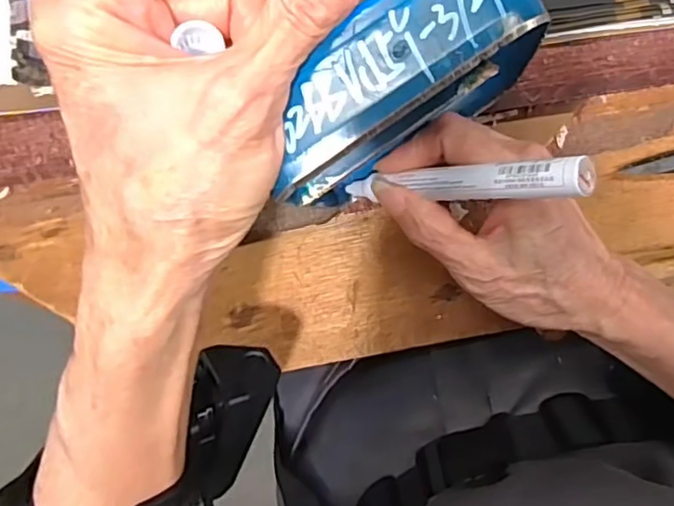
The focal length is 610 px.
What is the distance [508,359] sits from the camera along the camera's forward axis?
37.4 centimetres

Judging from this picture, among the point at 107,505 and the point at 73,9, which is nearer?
the point at 73,9

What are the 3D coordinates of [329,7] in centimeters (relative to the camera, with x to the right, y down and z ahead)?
(-0.2, -7.0, 16.9)

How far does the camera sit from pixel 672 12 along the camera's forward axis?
0.929 feet

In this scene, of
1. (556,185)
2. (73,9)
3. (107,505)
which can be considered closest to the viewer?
(73,9)

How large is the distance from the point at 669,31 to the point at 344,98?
0.224 m

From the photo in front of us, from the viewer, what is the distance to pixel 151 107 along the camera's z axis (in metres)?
0.169

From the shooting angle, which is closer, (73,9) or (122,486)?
(73,9)

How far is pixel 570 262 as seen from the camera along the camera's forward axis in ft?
0.864

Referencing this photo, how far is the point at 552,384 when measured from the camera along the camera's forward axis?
0.361m

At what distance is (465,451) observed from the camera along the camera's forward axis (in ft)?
1.130

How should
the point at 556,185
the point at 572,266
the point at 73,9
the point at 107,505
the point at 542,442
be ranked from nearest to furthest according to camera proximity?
the point at 73,9 < the point at 556,185 < the point at 107,505 < the point at 572,266 < the point at 542,442

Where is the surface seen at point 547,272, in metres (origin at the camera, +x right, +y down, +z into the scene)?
(0.092, 0.009, 0.259)

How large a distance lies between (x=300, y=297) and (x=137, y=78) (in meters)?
0.208

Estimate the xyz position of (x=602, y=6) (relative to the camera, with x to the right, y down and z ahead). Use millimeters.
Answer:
(136, -126, 284)

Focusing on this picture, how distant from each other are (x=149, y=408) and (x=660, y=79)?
0.285 meters

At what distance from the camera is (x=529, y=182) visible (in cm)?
21.7

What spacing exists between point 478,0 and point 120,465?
18.8 cm

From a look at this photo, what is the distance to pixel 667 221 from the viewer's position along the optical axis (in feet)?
1.114

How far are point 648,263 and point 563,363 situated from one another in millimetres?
84

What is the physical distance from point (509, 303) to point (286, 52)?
0.160 meters

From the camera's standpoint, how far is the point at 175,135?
168 millimetres

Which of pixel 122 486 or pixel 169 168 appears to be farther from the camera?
pixel 122 486
